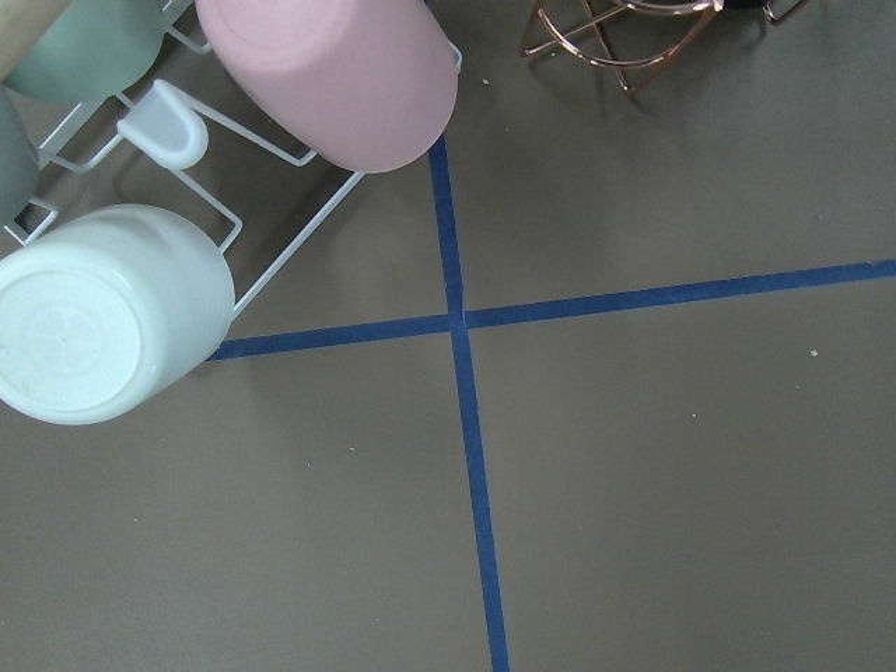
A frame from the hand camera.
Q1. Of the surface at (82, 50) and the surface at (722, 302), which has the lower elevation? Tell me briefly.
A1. The surface at (722, 302) is lower.

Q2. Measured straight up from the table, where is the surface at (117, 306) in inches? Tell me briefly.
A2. Its height is 6.3 inches.

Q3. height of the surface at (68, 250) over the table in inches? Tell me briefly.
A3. Its height is 6.4 inches.

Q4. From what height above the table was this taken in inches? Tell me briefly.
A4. The camera is at 14.2 inches.

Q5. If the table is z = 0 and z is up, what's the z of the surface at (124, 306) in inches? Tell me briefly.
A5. It's 6.3 inches up.

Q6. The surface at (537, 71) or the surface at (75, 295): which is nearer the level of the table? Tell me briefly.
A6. It's the surface at (537, 71).

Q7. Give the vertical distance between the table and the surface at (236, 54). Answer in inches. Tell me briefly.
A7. It's 6.1 inches up.

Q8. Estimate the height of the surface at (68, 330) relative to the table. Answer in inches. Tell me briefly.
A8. Its height is 6.4 inches.

